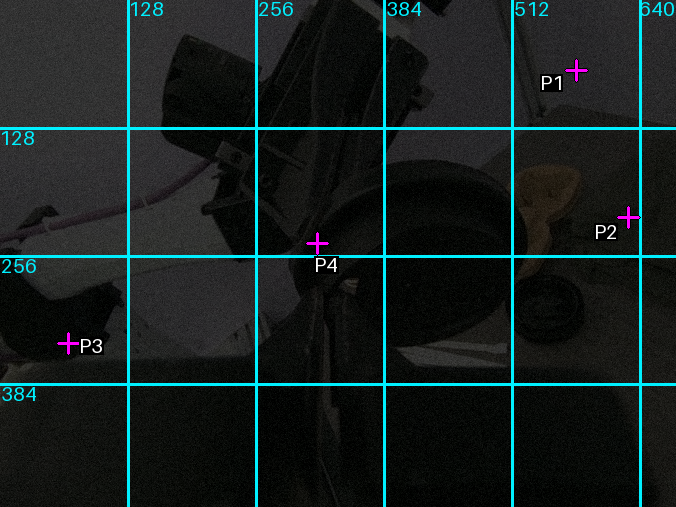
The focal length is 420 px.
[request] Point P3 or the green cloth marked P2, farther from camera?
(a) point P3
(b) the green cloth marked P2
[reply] b
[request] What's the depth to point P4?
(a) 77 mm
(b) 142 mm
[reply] b
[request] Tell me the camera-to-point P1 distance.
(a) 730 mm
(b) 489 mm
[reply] a
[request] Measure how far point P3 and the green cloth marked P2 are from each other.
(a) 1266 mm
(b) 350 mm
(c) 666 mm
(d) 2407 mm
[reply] c
